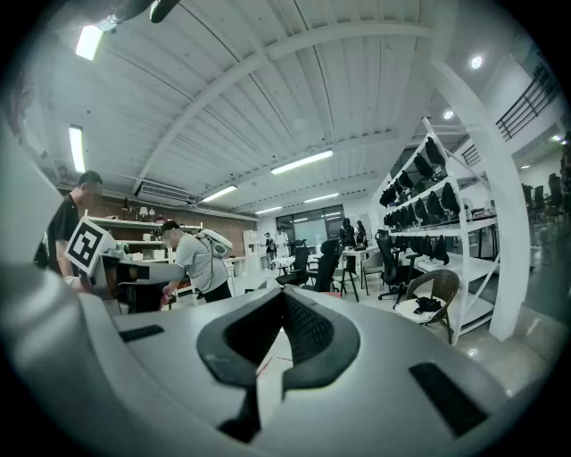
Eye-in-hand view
distance from camera to the point at (206, 174) ... 9.2 ft
distance from camera to the point at (217, 274) ... 4.4 ft
distance from camera to the point at (169, 207) ... 10.9 ft
distance from camera to the point at (293, 115) ... 5.4 ft
distance from camera to the point at (301, 127) ... 5.2 ft
distance from camera to the point at (384, 246) ... 5.3 ft
depth reading for the point at (397, 297) ... 5.3 ft
measured distance the point at (293, 115) to the point at (301, 127) ... 0.9 ft
